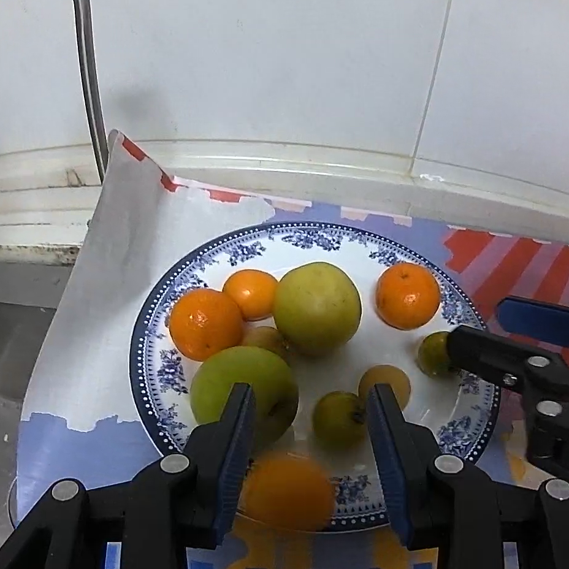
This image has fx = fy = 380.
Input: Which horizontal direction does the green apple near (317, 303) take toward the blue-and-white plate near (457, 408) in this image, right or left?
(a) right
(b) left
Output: a
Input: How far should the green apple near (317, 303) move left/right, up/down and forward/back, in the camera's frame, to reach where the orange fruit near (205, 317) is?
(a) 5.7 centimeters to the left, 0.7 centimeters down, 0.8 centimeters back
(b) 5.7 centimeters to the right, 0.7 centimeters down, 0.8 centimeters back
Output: a
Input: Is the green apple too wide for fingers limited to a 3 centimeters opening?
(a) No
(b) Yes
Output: b
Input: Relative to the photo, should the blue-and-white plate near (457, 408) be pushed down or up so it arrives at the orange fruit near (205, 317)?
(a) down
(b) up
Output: b
